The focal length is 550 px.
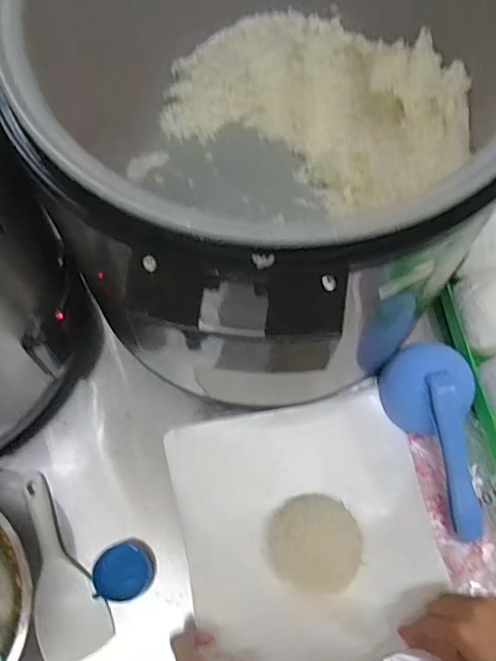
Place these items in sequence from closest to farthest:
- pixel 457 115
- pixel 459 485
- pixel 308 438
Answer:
pixel 457 115 → pixel 459 485 → pixel 308 438

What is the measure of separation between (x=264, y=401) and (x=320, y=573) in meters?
0.188

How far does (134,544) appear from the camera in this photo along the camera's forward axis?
53.1cm

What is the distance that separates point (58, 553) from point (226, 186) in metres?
0.405

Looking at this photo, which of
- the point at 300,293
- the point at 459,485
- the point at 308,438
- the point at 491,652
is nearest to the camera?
the point at 300,293

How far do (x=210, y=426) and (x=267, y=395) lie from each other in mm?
71

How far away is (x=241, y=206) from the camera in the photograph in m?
0.574

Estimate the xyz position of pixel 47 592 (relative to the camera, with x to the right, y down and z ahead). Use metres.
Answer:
(-0.194, 0.255, 0.497)

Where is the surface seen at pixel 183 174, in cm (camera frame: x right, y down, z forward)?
(-6.6, -15.3, 59.1)

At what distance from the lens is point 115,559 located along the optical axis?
51.7cm

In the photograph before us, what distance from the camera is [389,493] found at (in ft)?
1.836

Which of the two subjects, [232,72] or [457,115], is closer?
[457,115]

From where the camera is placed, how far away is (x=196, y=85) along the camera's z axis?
60.2cm

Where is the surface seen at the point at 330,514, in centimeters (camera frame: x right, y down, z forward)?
(8.3, 18.6, 52.8)

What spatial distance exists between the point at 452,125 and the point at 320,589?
41.6 cm

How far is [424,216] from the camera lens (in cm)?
31.9

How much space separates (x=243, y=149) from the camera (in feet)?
1.973

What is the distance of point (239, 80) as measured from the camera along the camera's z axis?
0.603 m

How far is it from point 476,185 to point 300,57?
1.089 feet

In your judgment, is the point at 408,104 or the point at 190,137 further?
the point at 190,137

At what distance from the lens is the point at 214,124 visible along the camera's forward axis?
61.7 centimetres

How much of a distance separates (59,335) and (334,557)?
0.335 m
